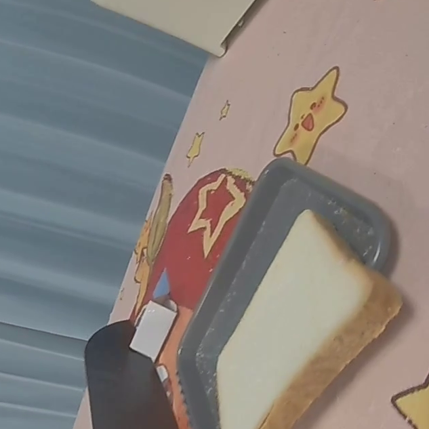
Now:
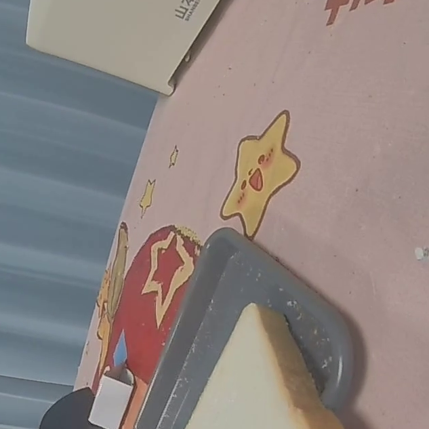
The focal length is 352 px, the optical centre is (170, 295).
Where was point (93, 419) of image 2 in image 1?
[133, 346]
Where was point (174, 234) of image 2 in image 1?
[225, 176]
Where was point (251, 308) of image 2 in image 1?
[305, 213]
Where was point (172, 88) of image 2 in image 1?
[224, 50]
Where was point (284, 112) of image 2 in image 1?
[334, 68]
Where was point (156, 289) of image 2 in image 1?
[204, 225]
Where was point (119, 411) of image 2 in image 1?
[160, 337]
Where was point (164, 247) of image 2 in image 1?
[213, 188]
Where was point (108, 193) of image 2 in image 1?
[138, 152]
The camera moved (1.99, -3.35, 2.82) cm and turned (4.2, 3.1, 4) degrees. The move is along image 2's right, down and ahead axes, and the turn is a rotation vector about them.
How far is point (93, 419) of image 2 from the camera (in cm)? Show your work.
In image 1: (133, 346)
Lens distortion: too large to triangulate
Estimated depth ~ 28.5 cm
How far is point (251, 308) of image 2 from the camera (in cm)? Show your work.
In image 1: (305, 213)
Lens distortion: too large to triangulate
Estimated depth ~ 12.3 cm
